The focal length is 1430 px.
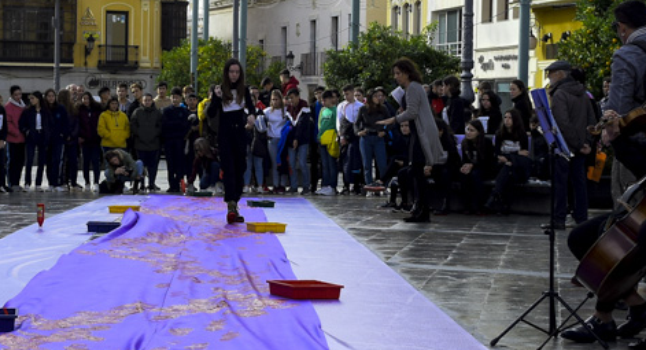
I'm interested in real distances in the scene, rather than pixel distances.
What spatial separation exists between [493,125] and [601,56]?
11.7m

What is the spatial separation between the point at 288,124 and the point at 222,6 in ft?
176

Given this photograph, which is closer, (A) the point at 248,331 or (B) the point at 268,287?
(A) the point at 248,331

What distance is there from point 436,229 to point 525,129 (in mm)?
3588

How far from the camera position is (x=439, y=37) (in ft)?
168

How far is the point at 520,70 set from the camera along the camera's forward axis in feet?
89.6

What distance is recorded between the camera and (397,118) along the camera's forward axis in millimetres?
16441

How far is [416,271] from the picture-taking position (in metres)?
11.5

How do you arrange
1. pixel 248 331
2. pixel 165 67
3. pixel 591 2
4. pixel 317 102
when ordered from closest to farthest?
pixel 248 331
pixel 317 102
pixel 591 2
pixel 165 67

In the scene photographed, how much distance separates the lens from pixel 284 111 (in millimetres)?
24506

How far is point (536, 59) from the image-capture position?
149 ft

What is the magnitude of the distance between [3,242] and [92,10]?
50.9 metres

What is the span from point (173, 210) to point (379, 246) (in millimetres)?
4304

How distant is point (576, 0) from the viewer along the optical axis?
4024cm

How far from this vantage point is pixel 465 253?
13232 mm

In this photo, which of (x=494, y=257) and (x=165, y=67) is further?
(x=165, y=67)

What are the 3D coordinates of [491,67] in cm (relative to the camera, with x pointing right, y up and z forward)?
(542, 343, 4668)

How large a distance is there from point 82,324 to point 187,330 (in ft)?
1.97

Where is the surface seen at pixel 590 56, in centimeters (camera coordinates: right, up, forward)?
(566, 249, 3088)

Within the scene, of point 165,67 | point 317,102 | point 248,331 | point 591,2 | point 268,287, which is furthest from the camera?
point 165,67

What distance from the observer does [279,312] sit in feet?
27.7

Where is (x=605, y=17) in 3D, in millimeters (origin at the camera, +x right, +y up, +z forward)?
(5972, 3325, 30915)
